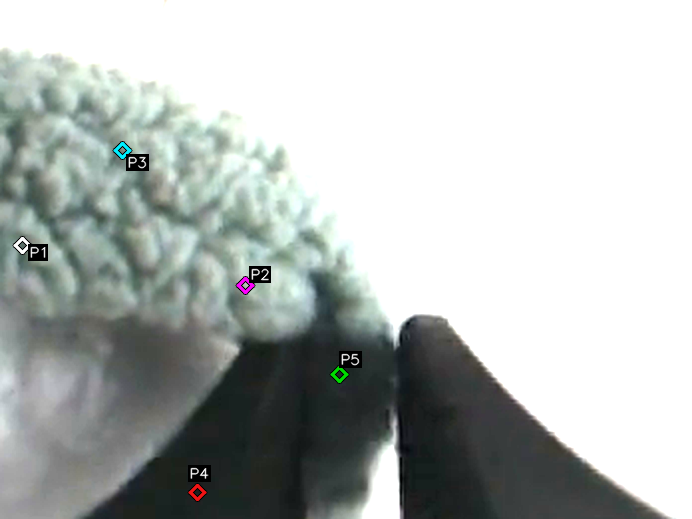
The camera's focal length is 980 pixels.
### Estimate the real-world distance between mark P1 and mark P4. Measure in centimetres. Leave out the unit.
3.6

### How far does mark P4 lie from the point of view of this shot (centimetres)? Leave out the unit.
7.9

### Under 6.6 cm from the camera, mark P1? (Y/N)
N.

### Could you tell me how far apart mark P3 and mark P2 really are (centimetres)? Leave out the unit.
2.0

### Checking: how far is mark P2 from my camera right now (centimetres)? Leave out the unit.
10.6

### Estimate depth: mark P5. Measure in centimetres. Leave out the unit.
11.7

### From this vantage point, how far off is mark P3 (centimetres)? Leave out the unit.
10.4

